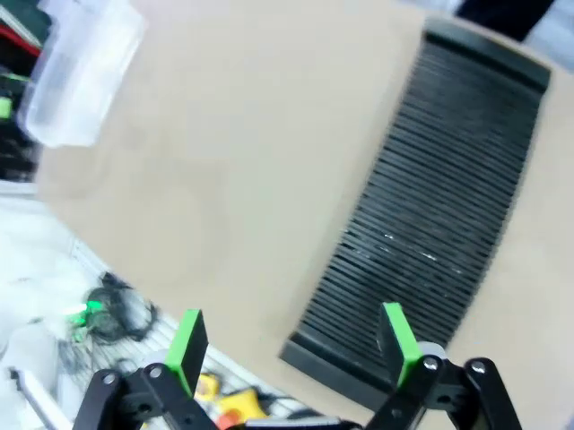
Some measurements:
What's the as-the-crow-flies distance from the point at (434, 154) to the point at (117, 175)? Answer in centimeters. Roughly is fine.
I get 53 cm.
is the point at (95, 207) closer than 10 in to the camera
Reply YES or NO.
NO.
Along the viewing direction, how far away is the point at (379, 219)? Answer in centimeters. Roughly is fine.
Looks like 37 cm.
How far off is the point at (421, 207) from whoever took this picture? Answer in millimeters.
Depth: 354 mm.
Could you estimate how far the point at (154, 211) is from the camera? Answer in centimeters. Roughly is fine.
Around 51 cm.
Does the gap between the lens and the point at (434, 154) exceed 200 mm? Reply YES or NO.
YES.
